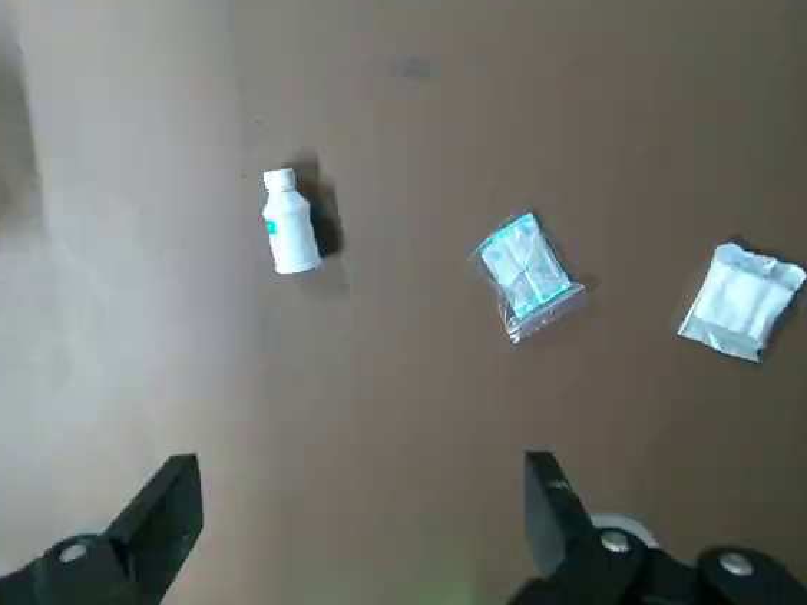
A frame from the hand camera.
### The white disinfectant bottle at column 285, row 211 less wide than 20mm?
no

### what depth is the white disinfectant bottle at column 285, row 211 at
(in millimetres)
I'd estimate 528mm.

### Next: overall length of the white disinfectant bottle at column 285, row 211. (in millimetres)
Around 100mm long.

